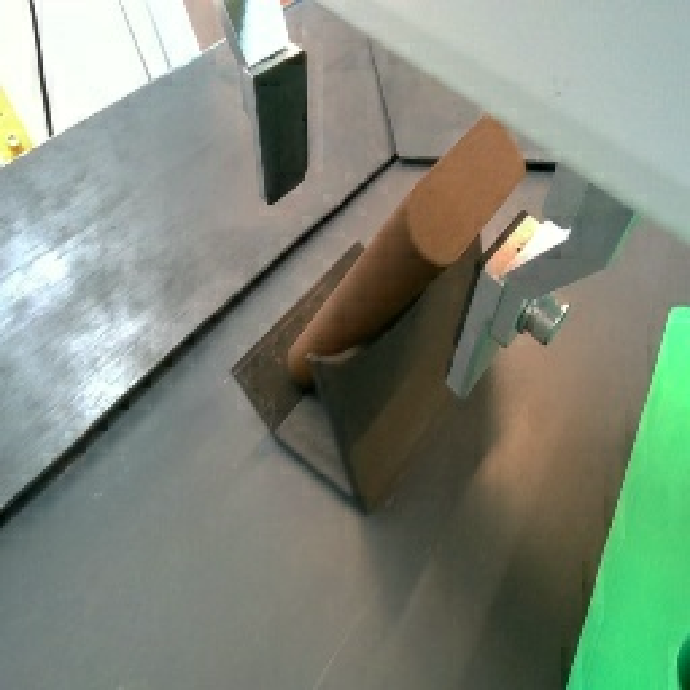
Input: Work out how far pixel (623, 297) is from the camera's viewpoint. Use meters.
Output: approximately 0.244 m
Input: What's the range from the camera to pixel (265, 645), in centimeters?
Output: approximately 18.4 cm
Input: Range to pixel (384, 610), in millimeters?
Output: approximately 177 mm
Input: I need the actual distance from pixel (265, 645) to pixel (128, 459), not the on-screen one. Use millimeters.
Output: approximately 172 mm
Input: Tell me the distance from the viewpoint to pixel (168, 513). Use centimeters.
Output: approximately 25.4 cm
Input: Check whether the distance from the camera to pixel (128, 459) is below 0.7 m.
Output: yes
